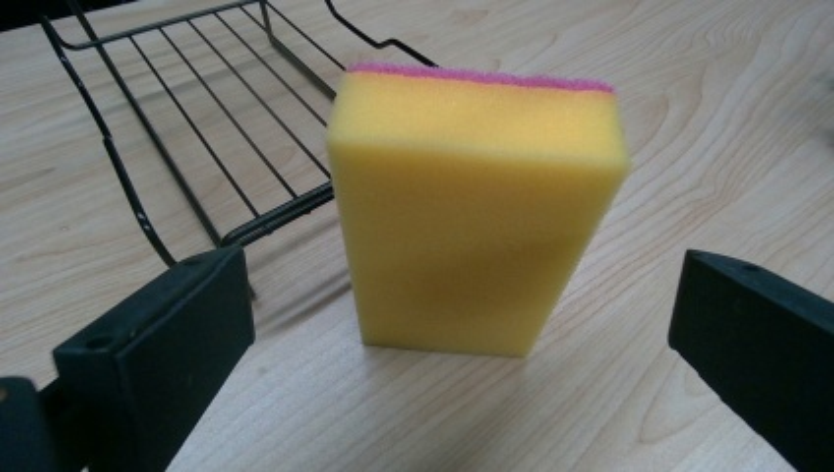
check: width of the sponge at [473, 207] < 50 mm?
Answer:
No
In this picture, how far from the camera is the sponge at [473, 207], in mm? Roughly is fine. Just the number.
Answer:
108
